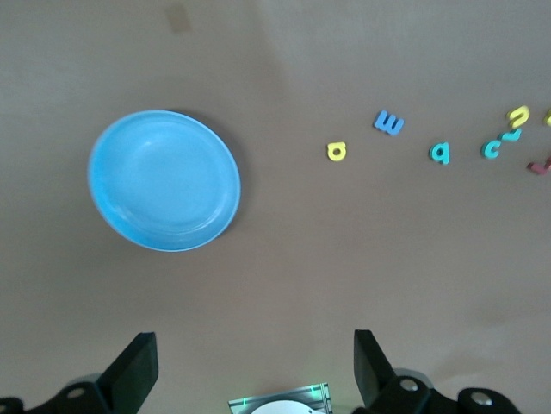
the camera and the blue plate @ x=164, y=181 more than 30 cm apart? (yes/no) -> yes
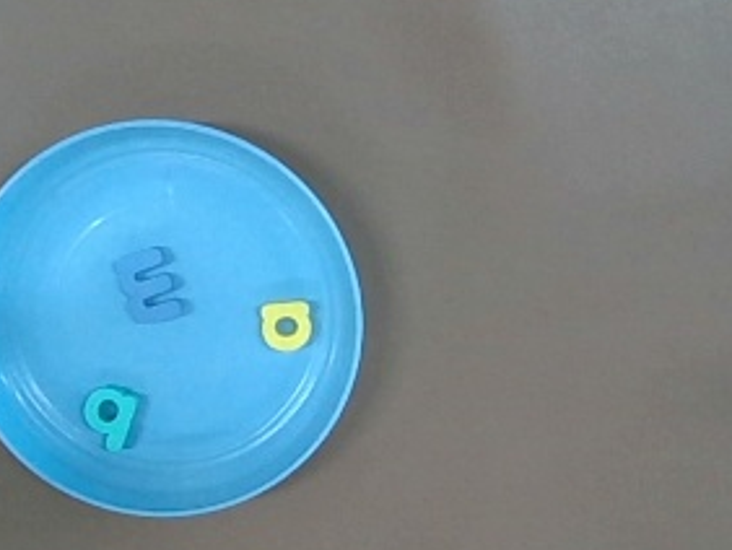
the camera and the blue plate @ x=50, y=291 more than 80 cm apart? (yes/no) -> no
